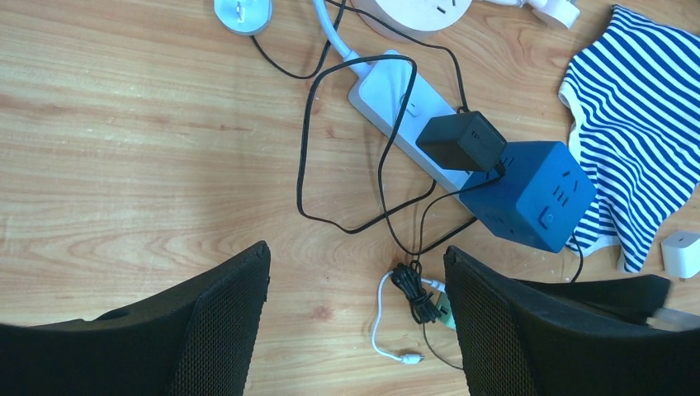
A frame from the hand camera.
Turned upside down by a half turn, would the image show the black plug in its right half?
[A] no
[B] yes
[A] no
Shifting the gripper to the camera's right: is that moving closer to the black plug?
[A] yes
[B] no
[A] yes
